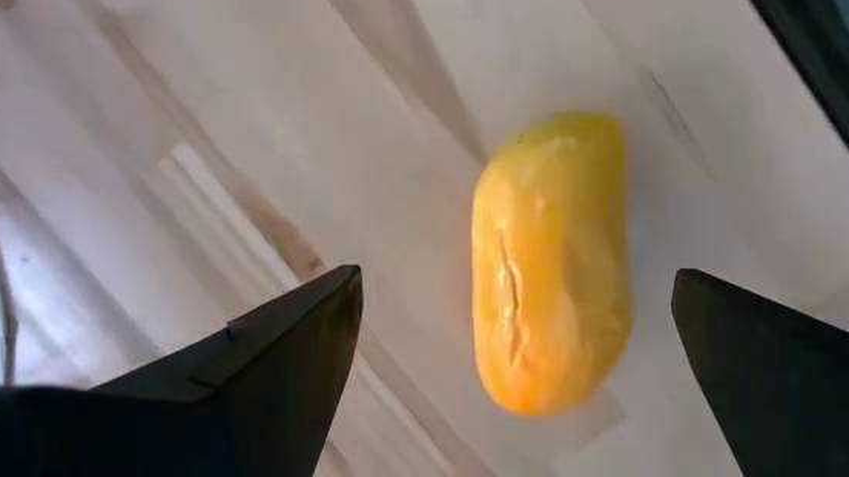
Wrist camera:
### I'm curious how wide the orange-yellow mango at pixel (550,281) is. Measure in m.
The orange-yellow mango at pixel (550,281): about 0.054 m.

### How long is the orange-yellow mango at pixel (550,281) in actual size, in m?
Maybe 0.107 m.

